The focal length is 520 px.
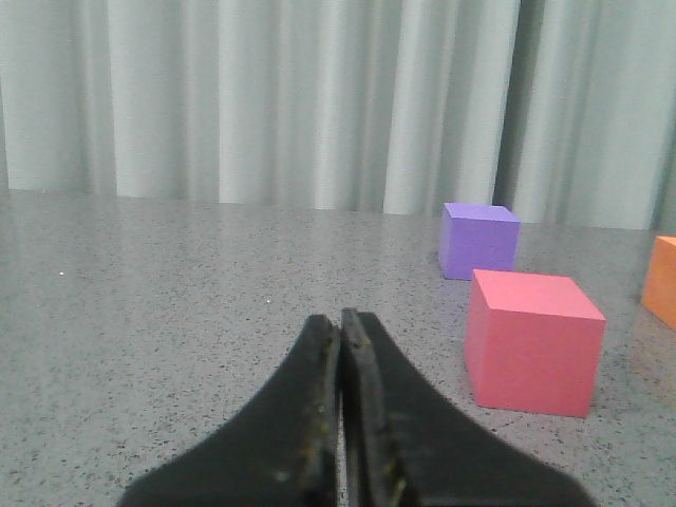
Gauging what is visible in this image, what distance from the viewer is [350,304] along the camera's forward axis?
0.42 meters

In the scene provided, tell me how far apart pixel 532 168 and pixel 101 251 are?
534 mm

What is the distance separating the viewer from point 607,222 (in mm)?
718

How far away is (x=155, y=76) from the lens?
2.299 ft

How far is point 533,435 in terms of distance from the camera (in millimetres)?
272

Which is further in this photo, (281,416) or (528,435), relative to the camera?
(528,435)

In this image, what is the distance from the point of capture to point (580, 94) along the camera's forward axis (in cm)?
69.2

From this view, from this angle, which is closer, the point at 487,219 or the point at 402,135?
the point at 487,219

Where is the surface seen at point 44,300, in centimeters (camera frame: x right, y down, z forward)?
(-22.4, 5.4, 39.8)

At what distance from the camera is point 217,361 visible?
0.33 meters

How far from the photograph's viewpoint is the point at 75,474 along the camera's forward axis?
0.757 feet

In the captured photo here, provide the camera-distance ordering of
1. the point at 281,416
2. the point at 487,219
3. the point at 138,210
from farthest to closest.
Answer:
the point at 138,210
the point at 487,219
the point at 281,416

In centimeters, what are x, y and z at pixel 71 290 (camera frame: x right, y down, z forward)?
(-21.4, 4.9, 41.7)

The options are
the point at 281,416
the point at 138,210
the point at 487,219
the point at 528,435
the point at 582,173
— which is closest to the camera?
the point at 281,416

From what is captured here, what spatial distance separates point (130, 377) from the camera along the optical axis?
0.30 metres

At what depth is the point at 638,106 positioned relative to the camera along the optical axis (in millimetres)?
668

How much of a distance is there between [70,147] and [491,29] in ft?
1.94

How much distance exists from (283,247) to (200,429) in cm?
29.9

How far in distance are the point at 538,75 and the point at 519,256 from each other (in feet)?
0.83

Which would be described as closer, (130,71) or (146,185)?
(130,71)

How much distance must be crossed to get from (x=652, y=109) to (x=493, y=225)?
354 millimetres

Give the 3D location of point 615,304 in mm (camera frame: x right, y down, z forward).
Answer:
(237, 64, 448)

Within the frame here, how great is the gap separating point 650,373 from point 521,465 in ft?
1.10
